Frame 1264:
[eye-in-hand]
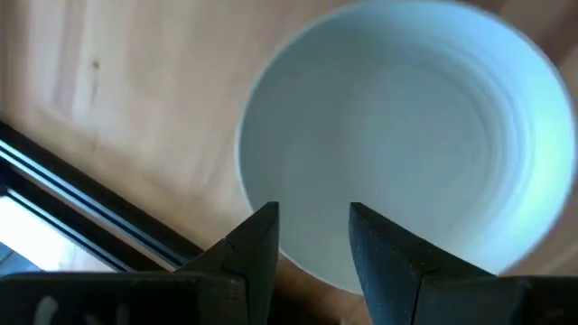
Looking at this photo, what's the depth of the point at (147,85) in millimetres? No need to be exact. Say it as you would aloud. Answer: two hundred forty-one millimetres
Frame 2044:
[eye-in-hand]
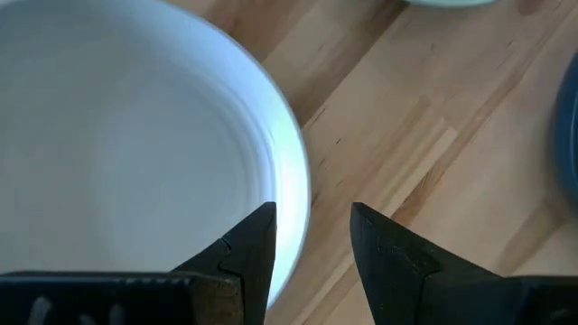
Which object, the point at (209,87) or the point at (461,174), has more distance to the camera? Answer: the point at (461,174)
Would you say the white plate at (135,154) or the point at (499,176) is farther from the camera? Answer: the point at (499,176)
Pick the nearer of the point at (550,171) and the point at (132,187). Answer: the point at (132,187)
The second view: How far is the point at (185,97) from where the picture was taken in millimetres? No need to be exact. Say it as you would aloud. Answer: one hundred sixty-three millimetres
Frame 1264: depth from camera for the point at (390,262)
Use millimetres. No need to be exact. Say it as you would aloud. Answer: seventy-two millimetres
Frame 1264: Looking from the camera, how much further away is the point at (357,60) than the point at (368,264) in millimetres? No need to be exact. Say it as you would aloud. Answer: one hundred millimetres
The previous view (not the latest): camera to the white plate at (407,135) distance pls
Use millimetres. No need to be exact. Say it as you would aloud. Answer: one hundred ninety-five millimetres
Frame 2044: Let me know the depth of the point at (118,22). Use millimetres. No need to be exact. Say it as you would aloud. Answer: one hundred forty-three millimetres
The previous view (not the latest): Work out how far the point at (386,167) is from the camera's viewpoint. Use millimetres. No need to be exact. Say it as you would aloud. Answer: two hundred six millimetres
